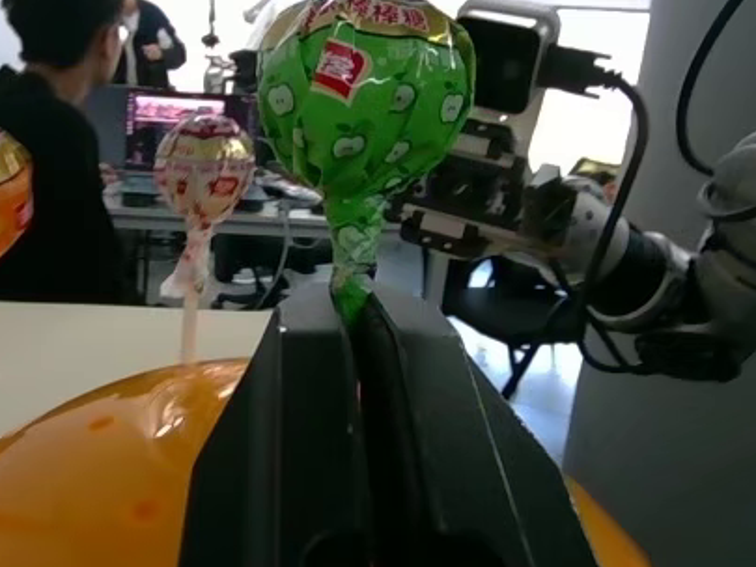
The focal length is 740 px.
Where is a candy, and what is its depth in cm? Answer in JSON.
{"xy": [363, 94], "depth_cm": 9.5}
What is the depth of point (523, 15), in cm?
31.1
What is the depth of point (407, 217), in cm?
35.8
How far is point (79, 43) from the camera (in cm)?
104.9
